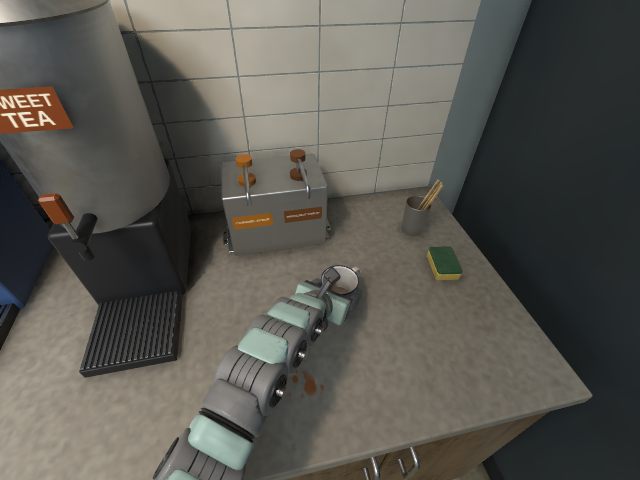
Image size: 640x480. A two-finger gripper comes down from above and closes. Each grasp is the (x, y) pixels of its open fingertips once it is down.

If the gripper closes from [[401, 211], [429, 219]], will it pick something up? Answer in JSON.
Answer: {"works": true}

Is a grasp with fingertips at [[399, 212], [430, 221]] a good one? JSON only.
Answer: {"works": true}

